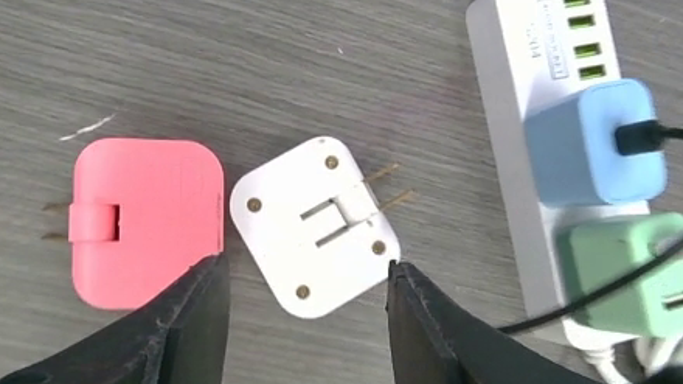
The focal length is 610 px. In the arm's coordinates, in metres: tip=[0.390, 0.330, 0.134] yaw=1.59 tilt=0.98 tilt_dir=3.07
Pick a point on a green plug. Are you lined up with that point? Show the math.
Green plug: at (666, 303)
Going straight down, the gripper lands at: (280, 270)
Error right in the image ≈ 0.128 m
Error up in the image ≈ -0.010 m
Image right, in the arm's axes = (cos(yaw), sin(yaw)) = (cos(1.59), sin(1.59)) = (-0.019, 1.000)
Image up, in the arm's axes = (-sin(yaw), cos(yaw)) = (-1.000, -0.019)
Move = error right × image right + error up × image up = 0.128 × (-0.019, 1.000) + (-0.010) × (-1.000, -0.019) = (0.008, 0.128) m
Target = tip + move = (0.390, 0.330) + (0.008, 0.128) = (0.398, 0.458) m
Length of the move = √(0.008² + 0.128²) = 0.128 m
Lined up (within 0.02 m)? 0.128 ≥ 0.02, so no
